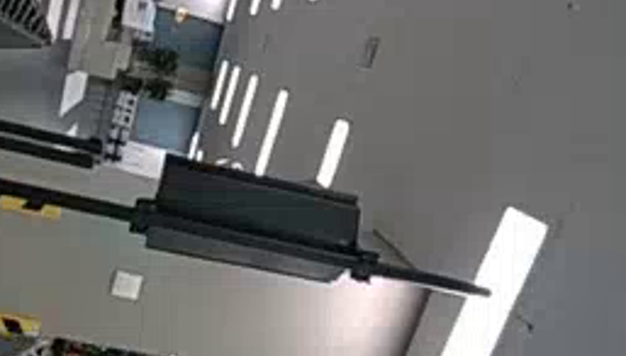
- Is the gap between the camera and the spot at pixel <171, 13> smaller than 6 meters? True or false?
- false
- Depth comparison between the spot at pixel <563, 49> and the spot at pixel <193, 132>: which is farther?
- the spot at pixel <193, 132>
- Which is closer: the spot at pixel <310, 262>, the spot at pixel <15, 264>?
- the spot at pixel <310, 262>
